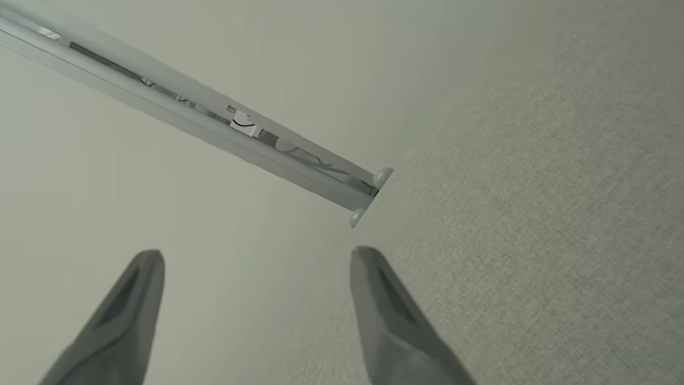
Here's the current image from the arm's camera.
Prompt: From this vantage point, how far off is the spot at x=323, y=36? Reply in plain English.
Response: Close to 66.9 centimeters.

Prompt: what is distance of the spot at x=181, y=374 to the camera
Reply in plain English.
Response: 83.1 centimeters.

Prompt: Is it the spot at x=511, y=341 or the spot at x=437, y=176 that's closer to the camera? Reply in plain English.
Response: The spot at x=511, y=341 sits closer.

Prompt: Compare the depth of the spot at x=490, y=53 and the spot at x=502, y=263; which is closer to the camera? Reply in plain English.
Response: It looks like the spot at x=502, y=263 is nearer.

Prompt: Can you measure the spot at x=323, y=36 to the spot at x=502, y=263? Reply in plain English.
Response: Around 48.8 centimeters.

